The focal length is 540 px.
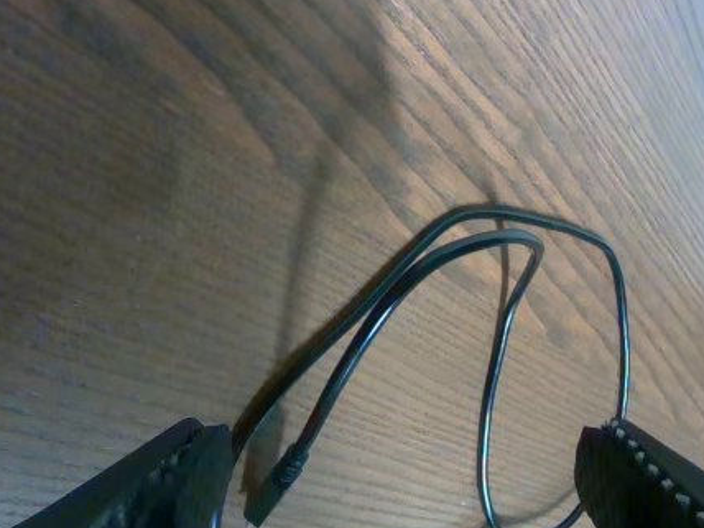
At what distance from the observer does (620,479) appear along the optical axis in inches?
3.21

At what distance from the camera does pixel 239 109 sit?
0.151m

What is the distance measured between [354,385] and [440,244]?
0.200 feet

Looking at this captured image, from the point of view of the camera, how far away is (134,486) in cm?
7.3

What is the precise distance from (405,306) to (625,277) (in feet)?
0.533

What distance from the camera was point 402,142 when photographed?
0.604ft

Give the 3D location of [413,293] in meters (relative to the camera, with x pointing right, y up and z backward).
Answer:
(0.023, -0.011, -0.197)

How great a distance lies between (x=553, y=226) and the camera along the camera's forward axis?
23.9 cm

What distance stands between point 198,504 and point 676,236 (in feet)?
1.073

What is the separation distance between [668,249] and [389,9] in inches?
9.51

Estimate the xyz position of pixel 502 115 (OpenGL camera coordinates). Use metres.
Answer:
(0.061, 0.060, -0.211)

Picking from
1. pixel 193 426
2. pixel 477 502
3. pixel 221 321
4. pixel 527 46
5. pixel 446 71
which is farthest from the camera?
pixel 477 502

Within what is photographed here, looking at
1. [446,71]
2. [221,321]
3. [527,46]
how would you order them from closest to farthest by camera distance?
[221,321]
[446,71]
[527,46]

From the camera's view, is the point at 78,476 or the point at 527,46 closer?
the point at 78,476

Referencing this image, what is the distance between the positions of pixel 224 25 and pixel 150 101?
0.029 metres

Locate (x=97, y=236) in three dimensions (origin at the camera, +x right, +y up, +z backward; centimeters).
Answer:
(-6.1, 0.7, -13.6)

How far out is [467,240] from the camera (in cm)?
21.0

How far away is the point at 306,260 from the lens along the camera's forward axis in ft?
0.557

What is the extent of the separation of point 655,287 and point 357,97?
23.8cm

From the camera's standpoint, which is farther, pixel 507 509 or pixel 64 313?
pixel 507 509

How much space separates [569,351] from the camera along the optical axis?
0.864ft

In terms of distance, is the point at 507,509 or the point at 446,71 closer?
the point at 446,71

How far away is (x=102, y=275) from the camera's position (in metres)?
0.138
